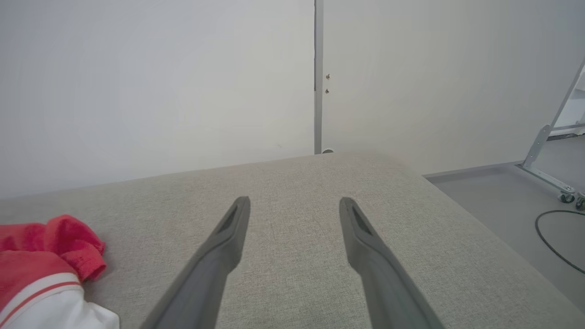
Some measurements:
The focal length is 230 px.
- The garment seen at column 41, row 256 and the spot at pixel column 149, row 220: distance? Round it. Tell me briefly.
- Straight line: 0.12 m.
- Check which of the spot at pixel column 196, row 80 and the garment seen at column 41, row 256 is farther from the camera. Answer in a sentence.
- The spot at pixel column 196, row 80 is further.
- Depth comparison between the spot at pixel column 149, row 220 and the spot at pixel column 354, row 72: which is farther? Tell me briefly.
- The spot at pixel column 354, row 72, I'd say.
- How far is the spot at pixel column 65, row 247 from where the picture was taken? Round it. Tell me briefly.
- Roughly 0.22 m from the viewpoint.
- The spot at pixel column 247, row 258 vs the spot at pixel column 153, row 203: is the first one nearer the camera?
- yep
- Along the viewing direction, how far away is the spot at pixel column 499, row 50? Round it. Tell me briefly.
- Approximately 0.60 m.
